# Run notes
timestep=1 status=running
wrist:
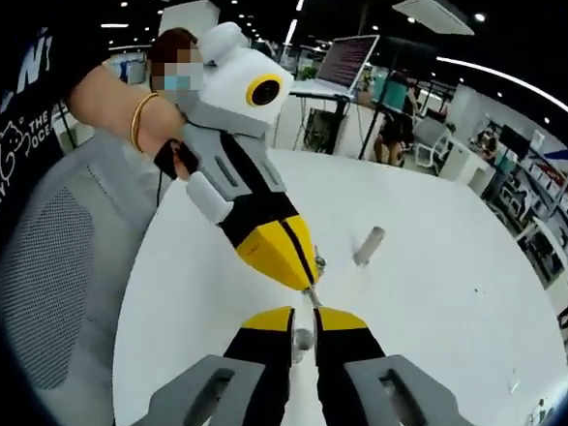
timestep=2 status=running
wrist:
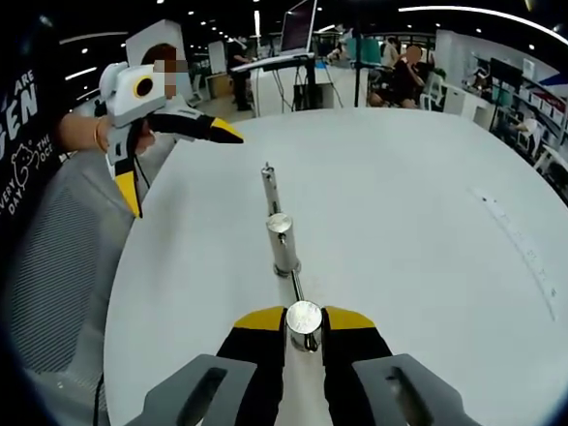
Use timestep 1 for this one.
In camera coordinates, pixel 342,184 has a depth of 449mm.
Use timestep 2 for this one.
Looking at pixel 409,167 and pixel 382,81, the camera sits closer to pixel 409,167.
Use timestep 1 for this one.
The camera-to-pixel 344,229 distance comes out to 335mm.
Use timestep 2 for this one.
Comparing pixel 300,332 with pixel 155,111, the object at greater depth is pixel 155,111.
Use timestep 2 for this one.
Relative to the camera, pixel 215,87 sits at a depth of 3838mm.
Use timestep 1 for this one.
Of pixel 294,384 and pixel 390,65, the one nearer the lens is pixel 294,384.
